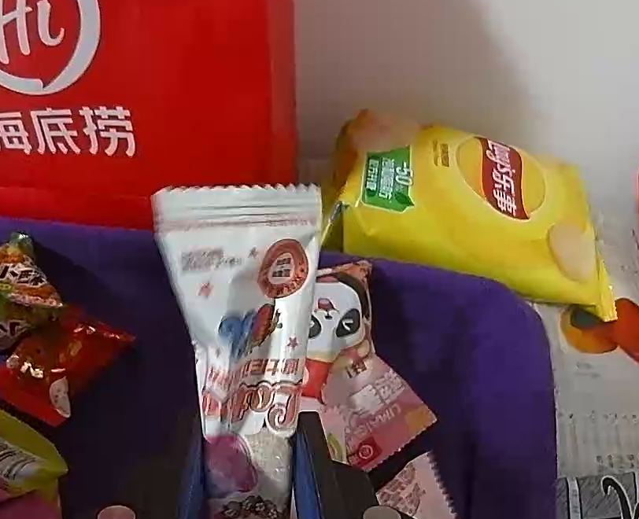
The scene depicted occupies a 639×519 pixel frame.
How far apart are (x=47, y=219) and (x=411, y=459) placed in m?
0.237

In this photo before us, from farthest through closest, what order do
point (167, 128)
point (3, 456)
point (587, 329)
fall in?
point (587, 329) → point (167, 128) → point (3, 456)

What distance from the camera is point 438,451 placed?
0.643 ft

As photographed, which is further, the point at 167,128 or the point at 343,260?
the point at 343,260

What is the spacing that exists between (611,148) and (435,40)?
0.167 m

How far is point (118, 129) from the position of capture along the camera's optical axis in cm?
20.8

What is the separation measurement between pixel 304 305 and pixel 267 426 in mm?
29

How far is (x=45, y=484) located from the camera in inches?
5.41

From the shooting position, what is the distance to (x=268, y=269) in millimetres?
101

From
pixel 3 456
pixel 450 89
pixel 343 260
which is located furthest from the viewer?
pixel 450 89

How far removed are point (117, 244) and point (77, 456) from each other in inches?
4.35

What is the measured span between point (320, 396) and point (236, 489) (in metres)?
0.081

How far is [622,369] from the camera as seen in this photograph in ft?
0.806

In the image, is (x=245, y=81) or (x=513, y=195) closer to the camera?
(x=245, y=81)

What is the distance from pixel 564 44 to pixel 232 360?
31.7 cm

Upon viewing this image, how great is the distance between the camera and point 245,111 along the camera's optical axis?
0.198 metres

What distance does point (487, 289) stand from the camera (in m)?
0.228

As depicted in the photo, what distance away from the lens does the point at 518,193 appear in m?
0.271

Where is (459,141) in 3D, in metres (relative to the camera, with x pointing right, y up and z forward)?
(0.088, 0.074, 0.289)

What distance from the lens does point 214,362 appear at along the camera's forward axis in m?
0.104

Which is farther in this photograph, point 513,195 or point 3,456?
point 513,195

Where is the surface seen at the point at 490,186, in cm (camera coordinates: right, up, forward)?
(10.0, 4.3, 26.9)

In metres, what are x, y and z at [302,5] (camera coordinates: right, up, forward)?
(-0.006, 0.165, 0.285)
